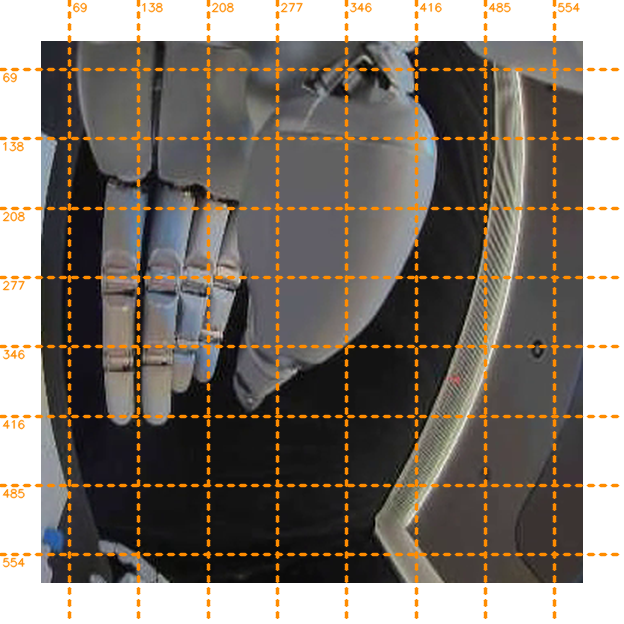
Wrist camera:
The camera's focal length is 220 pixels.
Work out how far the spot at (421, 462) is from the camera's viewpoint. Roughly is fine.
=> 114 cm.
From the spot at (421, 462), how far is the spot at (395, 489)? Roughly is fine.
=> 24 cm.
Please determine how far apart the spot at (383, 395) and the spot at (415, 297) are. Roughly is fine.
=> 34 cm.
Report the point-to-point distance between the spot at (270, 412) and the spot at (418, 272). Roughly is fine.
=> 68 cm.
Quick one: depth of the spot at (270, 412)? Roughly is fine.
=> 67 cm.
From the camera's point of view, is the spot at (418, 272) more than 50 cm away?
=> Yes.
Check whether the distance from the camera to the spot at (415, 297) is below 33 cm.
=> No.
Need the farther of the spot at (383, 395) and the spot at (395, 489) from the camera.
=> The spot at (395, 489).
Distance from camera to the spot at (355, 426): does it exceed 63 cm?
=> Yes.
